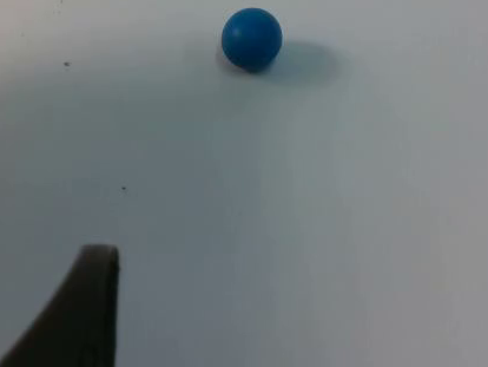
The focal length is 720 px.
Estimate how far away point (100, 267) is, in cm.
10.6
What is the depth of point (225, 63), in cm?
53.1
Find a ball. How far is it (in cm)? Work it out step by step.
Pixel: (251, 38)
Opposite edges: (251, 8), (251, 73)
Span in pixels = 73 − 8 = 65 px
True span ≈ 4.7 cm
Depth = focal length × true span ÷ span in pixels = 720 × 4.7 ÷ 65 = 52.1 cm
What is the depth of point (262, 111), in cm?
49.9
